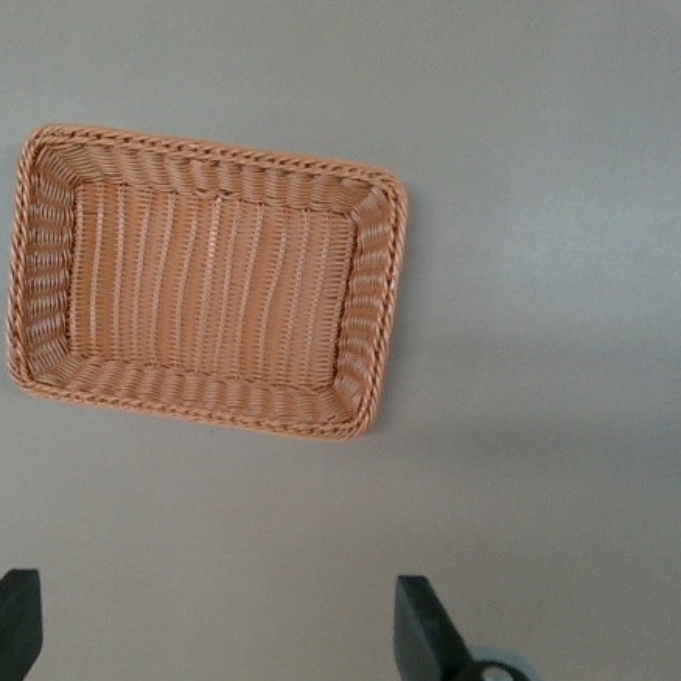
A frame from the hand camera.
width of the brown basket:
24 centimetres
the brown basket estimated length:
34 centimetres
